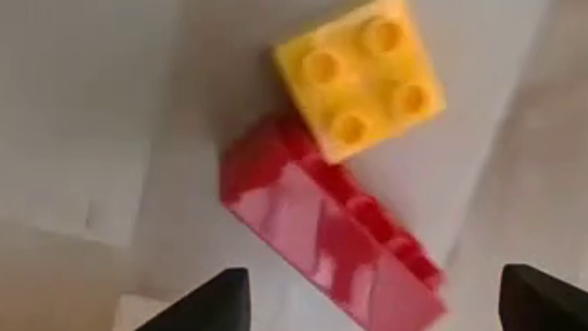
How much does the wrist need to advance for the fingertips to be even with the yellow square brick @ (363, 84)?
About 0.045 m, forward only.
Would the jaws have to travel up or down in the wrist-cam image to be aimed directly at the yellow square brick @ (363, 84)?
Direction: up.
